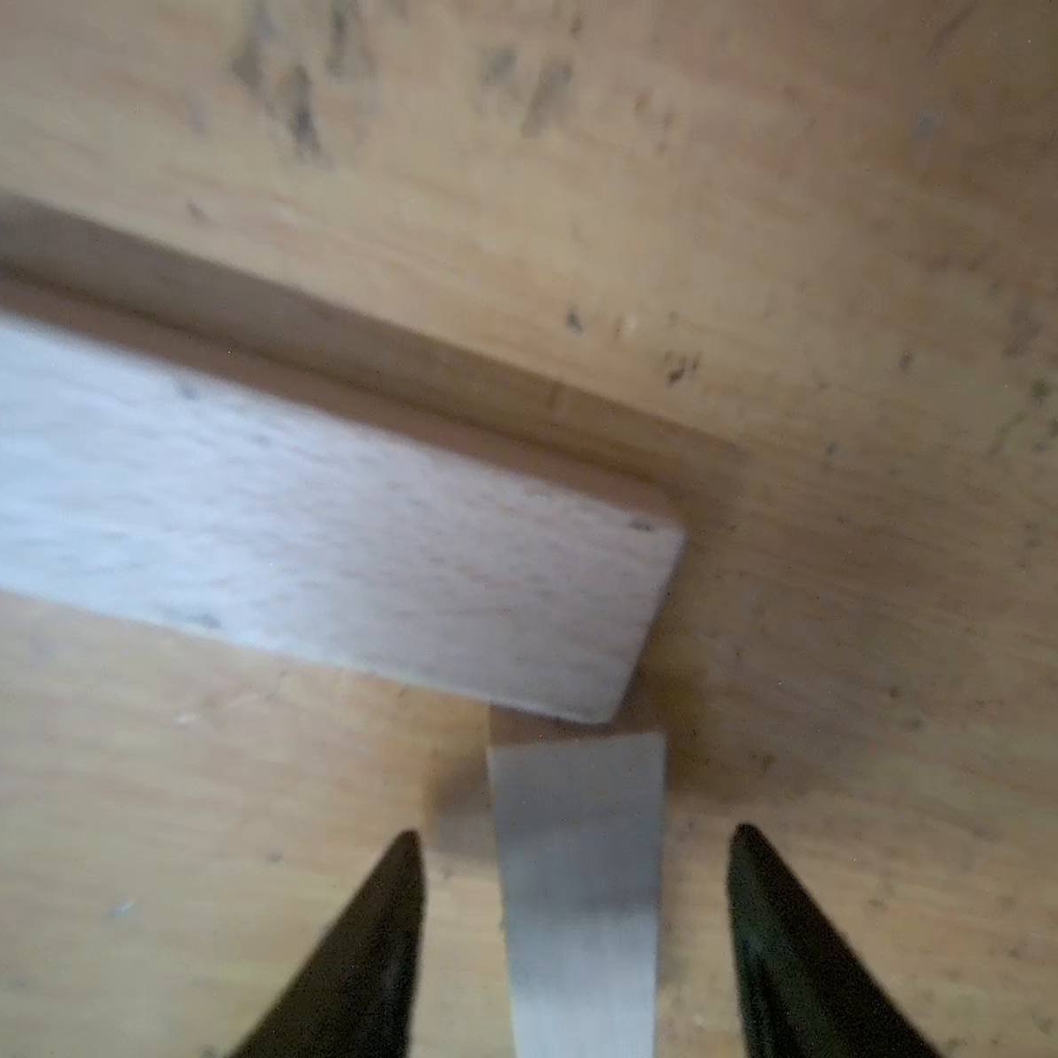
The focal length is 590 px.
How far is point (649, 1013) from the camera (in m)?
0.098
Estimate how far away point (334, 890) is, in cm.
10.2
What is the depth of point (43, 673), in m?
0.084
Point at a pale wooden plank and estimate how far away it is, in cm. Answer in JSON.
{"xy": [61, 453], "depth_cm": 6.3}
